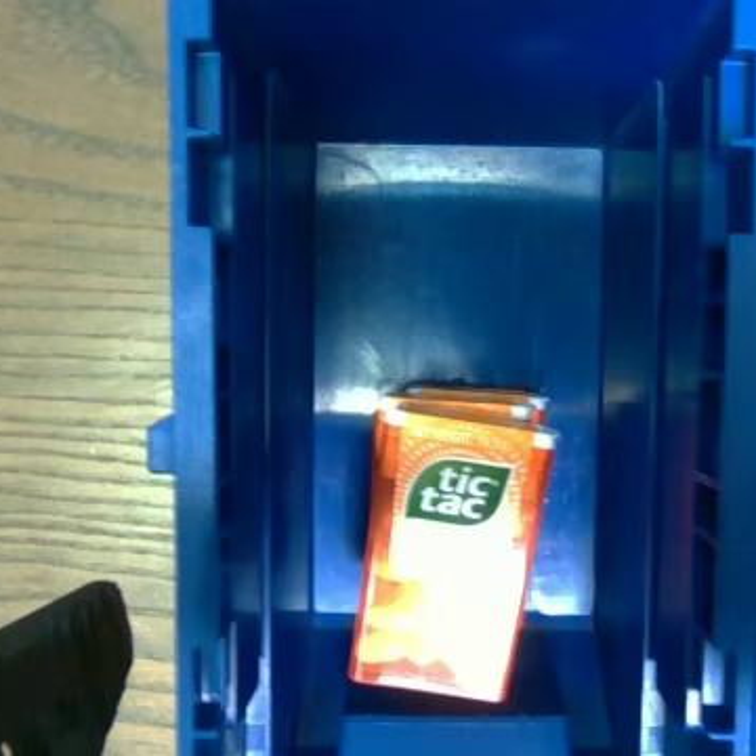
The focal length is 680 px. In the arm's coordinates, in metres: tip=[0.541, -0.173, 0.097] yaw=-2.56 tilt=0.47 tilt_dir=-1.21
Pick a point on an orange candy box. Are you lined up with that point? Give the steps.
Orange candy box: at (452, 551)
Going straight down, the gripper lands at: (432, 545)
Error right in the image ~ 0.004 m
Error up in the image ~ -0.001 m
Image right, in the arm's axes = (cos(yaw), sin(yaw)) = (cos(-2.56), sin(-2.56)) = (-0.836, -0.549)
Image up, in the arm's axes = (-sin(yaw), cos(yaw)) = (0.549, -0.836)
Move = error right * image right + error up * image up = 0.004 * (-0.836, -0.549) + (-0.001) * (0.549, -0.836) = (-0.004, -0.001) m
New position = tip + move = (0.541, -0.173) + (-0.004, -0.001) = (0.537, -0.174) m
Length of the move = sqrt((-0.004)**2 + (-0.001)**2) = 0.004 m
Lined up (within 0.02 m)? 0.004 < 0.02, so yes
